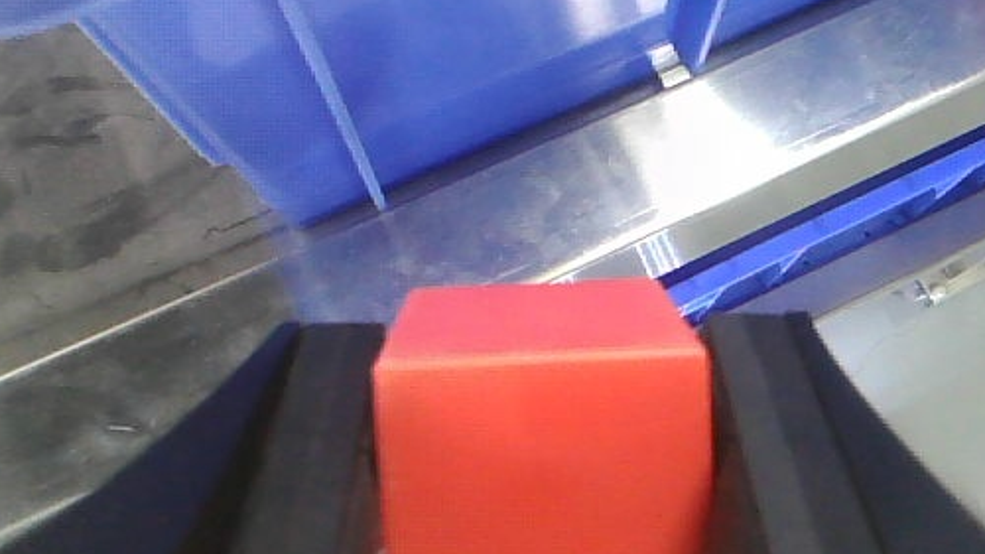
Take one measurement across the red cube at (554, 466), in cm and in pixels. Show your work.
Actual size ≈ 3.4 cm
Edge pixels: (379, 466), (714, 466)
Size in pixels = 714 − 379 = 335 px
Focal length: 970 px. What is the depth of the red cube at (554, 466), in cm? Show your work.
Distance = focal length × actual size ÷ size in pixels = 970 × 3.4 ÷ 335 = 9.8 cm
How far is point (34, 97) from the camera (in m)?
0.300
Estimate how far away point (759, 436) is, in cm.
9.0
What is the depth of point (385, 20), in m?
0.200
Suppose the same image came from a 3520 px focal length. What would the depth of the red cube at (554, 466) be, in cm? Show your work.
Distance = focal length × actual size ÷ size in pixels = 3520 × 3.4 ÷ 335 = 35.7 cm
